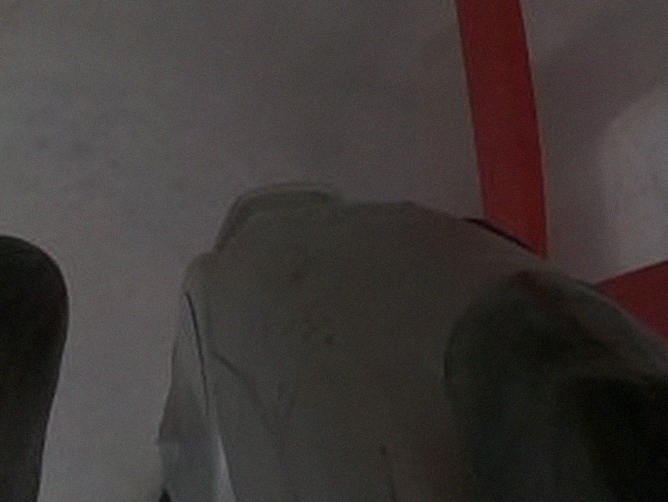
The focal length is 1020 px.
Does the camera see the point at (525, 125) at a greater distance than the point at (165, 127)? no
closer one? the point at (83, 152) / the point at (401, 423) the point at (401, 423)
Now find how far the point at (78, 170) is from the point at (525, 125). approx. 9.4 inches
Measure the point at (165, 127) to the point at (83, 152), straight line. approx. 1.8 inches
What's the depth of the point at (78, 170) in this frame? approx. 21.3 inches
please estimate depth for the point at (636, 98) approx. 24.0 inches
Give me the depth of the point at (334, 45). approx. 22.6 inches
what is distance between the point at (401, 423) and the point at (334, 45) approx. 18.8 inches
